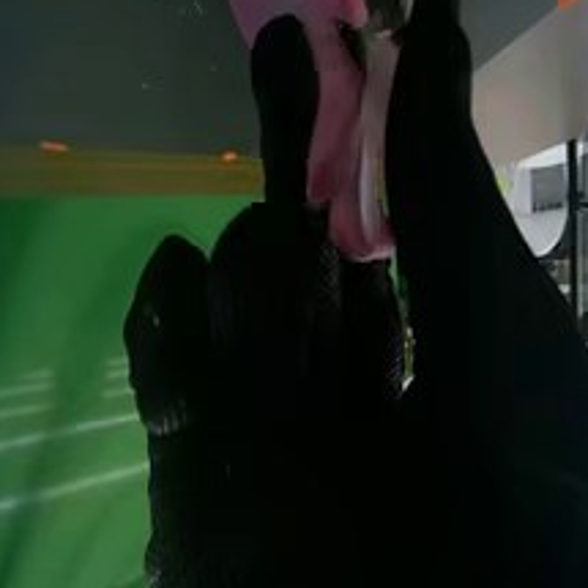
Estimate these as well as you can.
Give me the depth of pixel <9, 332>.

roughly 374 mm

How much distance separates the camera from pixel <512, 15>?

roughly 169 mm

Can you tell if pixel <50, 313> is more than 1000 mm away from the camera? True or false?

false

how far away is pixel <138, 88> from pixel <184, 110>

roughly 35 mm

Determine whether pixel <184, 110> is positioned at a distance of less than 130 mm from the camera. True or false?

false

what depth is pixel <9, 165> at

roughly 283 mm

